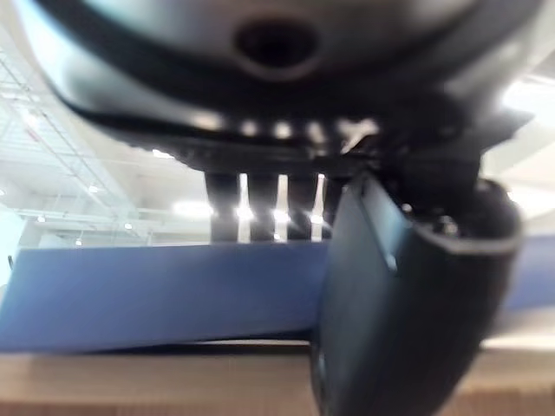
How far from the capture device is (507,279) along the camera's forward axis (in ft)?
0.132

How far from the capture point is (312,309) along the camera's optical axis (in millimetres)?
76

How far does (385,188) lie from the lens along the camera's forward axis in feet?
0.162

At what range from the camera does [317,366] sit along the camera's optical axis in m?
0.069

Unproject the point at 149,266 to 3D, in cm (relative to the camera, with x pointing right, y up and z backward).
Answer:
(-4.1, -1.2, -7.5)

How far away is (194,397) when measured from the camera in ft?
0.249

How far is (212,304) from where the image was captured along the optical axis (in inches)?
2.84

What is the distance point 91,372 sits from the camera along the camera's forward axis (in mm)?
72

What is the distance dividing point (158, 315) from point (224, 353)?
22 mm

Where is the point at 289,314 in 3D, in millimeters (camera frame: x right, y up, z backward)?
(0, -26, -75)

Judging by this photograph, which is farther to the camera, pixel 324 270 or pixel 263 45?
pixel 324 270

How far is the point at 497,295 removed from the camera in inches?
1.60

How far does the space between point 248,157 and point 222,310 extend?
42 mm

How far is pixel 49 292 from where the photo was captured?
0.240ft

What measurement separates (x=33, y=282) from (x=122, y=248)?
2.5 centimetres

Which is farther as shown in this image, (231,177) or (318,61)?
(231,177)

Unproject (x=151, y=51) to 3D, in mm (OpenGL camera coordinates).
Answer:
(-23, 29, -43)

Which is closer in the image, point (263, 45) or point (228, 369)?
point (263, 45)

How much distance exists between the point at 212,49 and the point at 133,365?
0.269 ft

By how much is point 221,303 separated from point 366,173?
2.03 inches

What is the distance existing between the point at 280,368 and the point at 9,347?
0.074 meters
